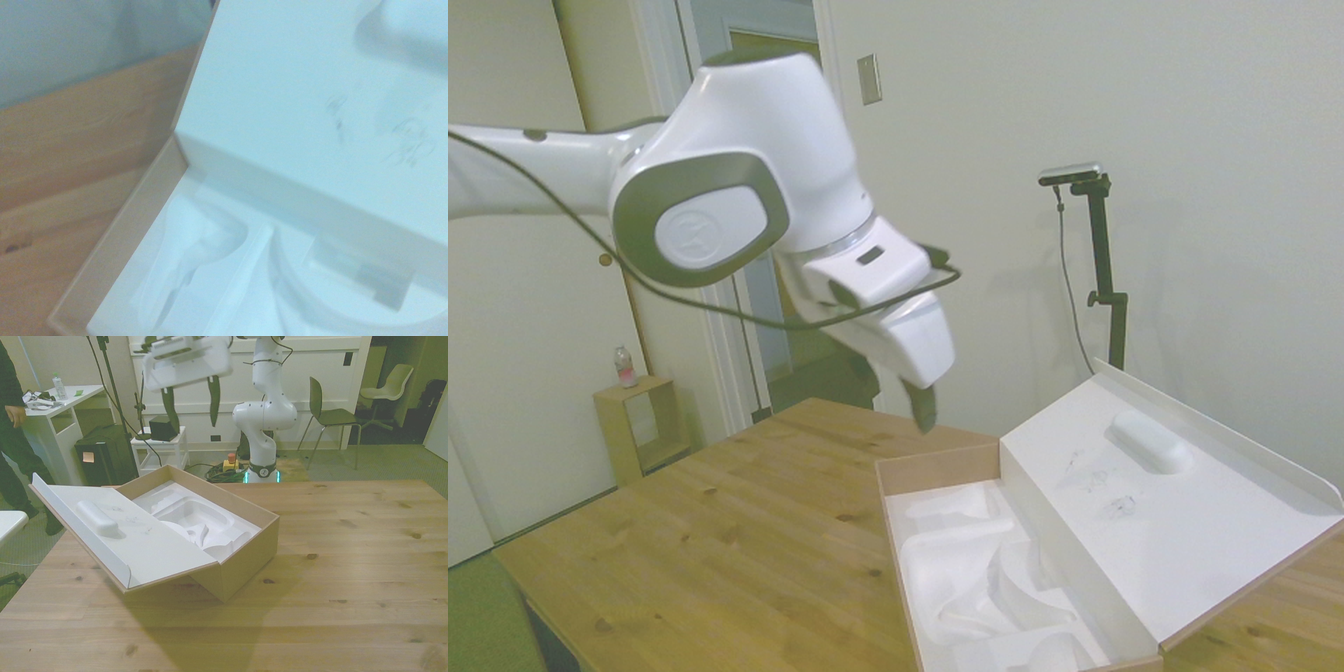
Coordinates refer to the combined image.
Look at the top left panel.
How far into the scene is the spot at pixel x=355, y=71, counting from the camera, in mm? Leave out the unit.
353
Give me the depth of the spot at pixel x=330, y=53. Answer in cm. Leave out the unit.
36.0
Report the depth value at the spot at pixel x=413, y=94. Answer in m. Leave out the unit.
0.338
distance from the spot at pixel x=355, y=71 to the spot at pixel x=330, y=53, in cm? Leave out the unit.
2.6
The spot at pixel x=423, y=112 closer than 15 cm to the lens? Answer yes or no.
no
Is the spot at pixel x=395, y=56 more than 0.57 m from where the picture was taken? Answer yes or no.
no
